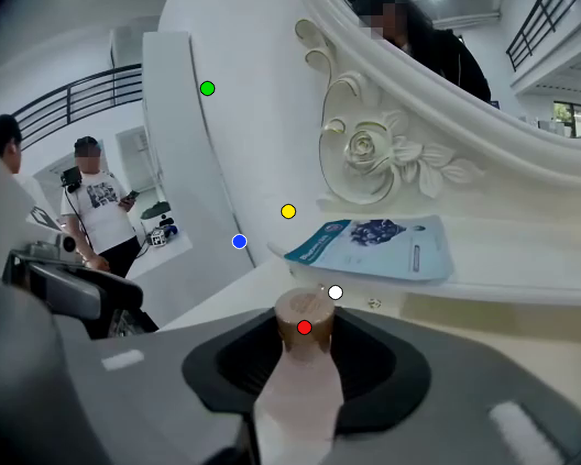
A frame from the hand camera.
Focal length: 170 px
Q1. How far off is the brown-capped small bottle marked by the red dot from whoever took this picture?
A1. 3.2 inches

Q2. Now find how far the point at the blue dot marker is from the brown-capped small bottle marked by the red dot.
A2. 32.8 inches

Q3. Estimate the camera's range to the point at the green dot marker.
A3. 21.1 inches

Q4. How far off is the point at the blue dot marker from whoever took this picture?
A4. 34.1 inches

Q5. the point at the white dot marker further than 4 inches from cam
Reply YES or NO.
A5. YES

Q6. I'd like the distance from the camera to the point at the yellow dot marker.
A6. 18.4 inches

